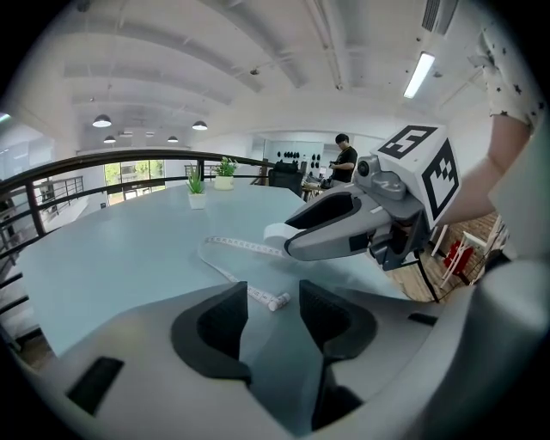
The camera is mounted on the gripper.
camera range to the spot at column 368, row 140: 101.3 inches
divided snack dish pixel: divided snack dish not found
range to the spot at column 388, row 259: 4.3 inches
white tape visible: Y
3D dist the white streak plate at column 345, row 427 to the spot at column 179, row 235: white streak plate not found
